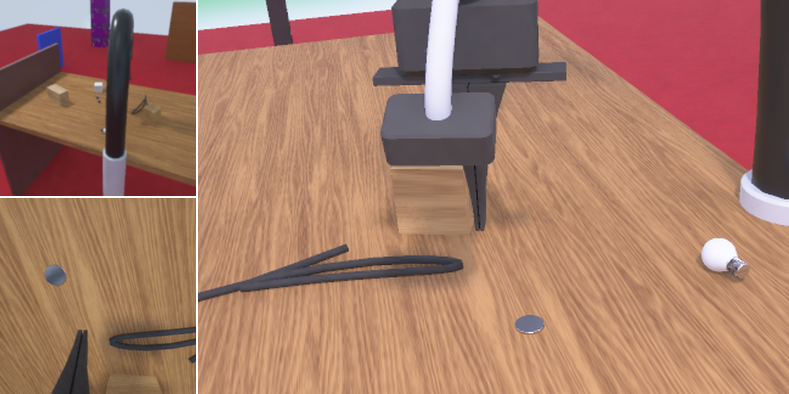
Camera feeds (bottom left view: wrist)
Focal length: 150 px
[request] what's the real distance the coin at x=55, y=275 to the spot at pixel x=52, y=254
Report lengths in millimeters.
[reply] 19 millimeters.
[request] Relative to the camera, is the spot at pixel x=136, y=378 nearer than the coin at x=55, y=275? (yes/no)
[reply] No.
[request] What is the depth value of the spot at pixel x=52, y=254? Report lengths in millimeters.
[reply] 143 millimeters.
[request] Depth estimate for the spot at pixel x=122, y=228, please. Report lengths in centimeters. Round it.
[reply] 13 centimeters.
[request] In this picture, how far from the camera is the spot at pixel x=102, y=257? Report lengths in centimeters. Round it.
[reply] 14 centimeters.
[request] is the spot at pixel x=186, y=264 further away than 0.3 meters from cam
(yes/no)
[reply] No.
